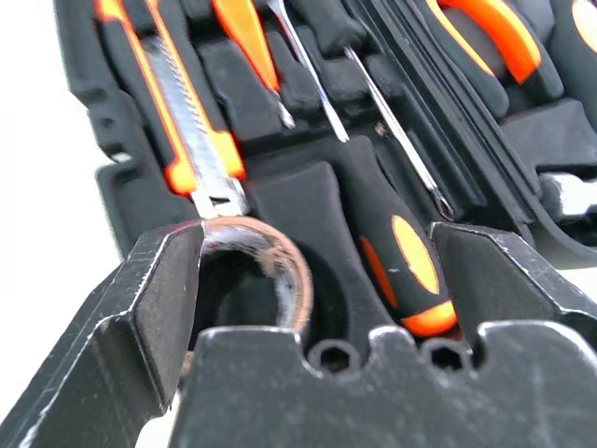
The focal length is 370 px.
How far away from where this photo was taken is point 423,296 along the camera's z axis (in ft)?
0.427

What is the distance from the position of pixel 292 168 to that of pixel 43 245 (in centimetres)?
10.6

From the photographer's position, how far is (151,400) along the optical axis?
6.4cm

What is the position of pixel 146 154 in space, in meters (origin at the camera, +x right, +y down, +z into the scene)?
(-0.057, -0.025, 0.140)

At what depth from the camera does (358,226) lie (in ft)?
0.471

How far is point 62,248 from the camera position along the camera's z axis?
0.147 metres

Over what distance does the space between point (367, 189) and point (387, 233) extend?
2.0cm

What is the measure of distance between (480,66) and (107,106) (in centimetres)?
16.4

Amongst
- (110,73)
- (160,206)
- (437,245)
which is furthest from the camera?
(110,73)

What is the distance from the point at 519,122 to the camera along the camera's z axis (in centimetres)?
16.6

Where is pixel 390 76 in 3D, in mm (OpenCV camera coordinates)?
(43, -68, 172)

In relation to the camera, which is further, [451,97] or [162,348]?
[451,97]

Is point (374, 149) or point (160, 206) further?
point (374, 149)

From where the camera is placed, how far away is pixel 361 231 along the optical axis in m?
0.143

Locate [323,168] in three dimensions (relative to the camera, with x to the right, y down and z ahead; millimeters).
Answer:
(10, -21, 146)

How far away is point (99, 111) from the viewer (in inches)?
5.53

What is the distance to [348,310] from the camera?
126 mm

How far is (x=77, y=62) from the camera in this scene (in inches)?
5.92

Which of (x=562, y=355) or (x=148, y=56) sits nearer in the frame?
(x=562, y=355)

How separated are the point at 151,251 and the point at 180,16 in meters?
0.146

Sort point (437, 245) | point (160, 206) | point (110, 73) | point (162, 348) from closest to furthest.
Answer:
point (162, 348) < point (437, 245) < point (160, 206) < point (110, 73)

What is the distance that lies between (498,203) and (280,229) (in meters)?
0.087

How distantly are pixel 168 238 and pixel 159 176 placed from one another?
69 millimetres
